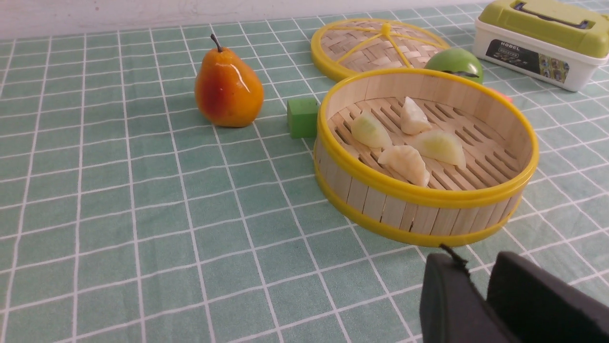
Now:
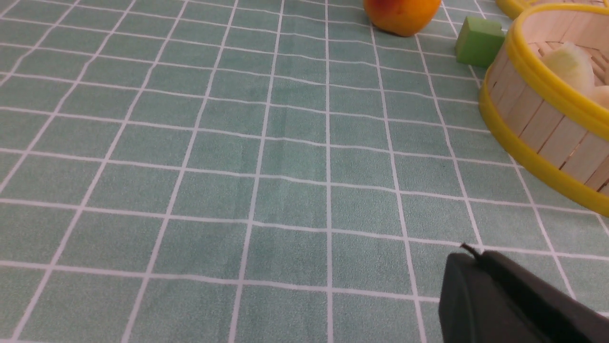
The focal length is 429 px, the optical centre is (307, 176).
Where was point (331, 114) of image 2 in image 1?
[195, 230]
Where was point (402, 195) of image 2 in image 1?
[269, 288]
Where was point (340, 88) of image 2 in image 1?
[198, 200]
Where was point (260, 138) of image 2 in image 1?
[137, 279]
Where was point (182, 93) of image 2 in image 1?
[53, 258]
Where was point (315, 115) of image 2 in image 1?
[181, 236]
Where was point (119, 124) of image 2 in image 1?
[1, 314]
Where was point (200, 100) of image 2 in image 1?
[71, 260]
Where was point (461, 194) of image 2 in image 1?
[314, 268]
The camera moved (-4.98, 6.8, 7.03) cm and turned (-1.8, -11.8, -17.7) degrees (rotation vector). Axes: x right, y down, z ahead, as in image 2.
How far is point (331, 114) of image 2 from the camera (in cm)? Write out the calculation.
Same point in image 1: (195, 230)
Lens distortion: small
With the camera's turn undone = (195, 230) rotated by (1.8, 11.8, 17.7) degrees = (276, 193)
Parallax in y = 193 - 114 = 79 px
Pixels from centre = 193 - 176 = 17 px
Depth = (focal length · move down - pixels from centre · move ahead) / parallax = (429 · 6.8 - 17 · 7.03) / 79 = (2917.2 - 119.51) / 79 = 2797.69 / 79 = 35.4 cm
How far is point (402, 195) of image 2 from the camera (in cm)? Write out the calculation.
Same point in image 1: (269, 288)
Lens distortion: small
With the camera's turn undone = (269, 288) rotated by (1.8, 11.8, 17.7) degrees = (326, 270)
Parallax in x = 326 - 402 = -76 px
Pixels from centre = 326 - 307 = 19 px
Depth = (focal length · move right - pixels from centre · move ahead) / parallax = (429 · (-4.98) - 19 · 7.03) / (-76) = (-2136.42 - 133.57) / (-76) = -2269.99 / (-76) = 29.9 cm
